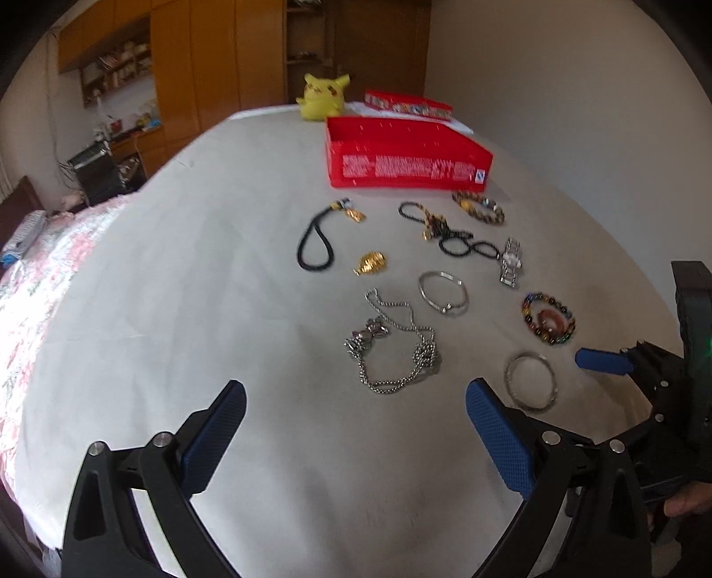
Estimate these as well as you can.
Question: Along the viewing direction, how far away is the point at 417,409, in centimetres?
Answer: approx. 15.8 centimetres

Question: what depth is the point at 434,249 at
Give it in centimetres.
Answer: approx. 26.9 centimetres

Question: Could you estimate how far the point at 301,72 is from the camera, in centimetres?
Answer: approx. 163.6 centimetres

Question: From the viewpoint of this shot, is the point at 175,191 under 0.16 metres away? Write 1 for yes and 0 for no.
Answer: 0

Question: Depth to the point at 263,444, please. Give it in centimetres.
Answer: approx. 13.9 centimetres

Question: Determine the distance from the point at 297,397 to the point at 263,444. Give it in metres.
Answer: approx. 0.038 metres

